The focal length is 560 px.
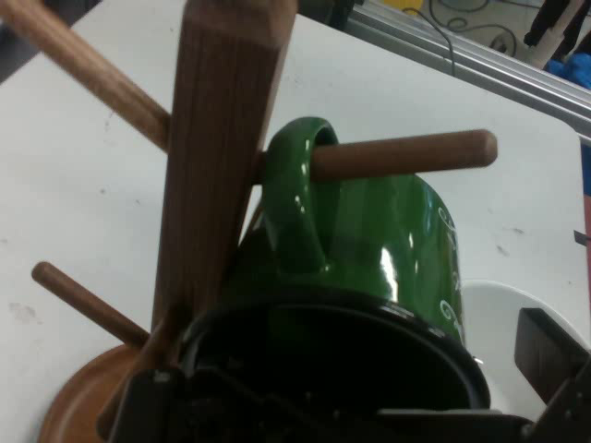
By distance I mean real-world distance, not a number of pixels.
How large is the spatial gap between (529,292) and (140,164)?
38.3 centimetres

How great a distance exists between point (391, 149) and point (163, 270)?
88 mm

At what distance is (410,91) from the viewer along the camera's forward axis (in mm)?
701

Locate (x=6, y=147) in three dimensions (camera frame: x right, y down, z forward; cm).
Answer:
(-25.1, -6.4, 48.9)

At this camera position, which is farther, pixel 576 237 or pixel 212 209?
pixel 576 237

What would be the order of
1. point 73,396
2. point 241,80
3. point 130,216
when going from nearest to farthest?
point 241,80
point 73,396
point 130,216

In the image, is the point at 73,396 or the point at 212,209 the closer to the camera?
the point at 212,209

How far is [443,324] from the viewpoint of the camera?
6.02 inches

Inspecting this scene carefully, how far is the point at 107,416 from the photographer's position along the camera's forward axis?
6.00 inches

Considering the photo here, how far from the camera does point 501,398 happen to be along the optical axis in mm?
450

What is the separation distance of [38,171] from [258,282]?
391 mm

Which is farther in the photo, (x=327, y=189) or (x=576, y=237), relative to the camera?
(x=576, y=237)

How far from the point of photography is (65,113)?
53.2cm

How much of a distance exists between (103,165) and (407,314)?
418 mm

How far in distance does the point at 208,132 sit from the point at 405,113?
56.4 cm

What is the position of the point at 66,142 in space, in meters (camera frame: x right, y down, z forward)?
(-0.207, -0.071, 0.509)

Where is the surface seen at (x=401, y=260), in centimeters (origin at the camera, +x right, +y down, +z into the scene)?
(3.0, 1.1, 16.0)

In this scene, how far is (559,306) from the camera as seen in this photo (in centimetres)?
53.1

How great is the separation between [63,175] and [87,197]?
0.031m

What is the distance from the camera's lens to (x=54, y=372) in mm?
379

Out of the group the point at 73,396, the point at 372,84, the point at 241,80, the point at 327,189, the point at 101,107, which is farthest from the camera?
the point at 372,84

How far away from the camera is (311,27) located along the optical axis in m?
0.739

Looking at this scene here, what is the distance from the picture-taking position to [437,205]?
190mm
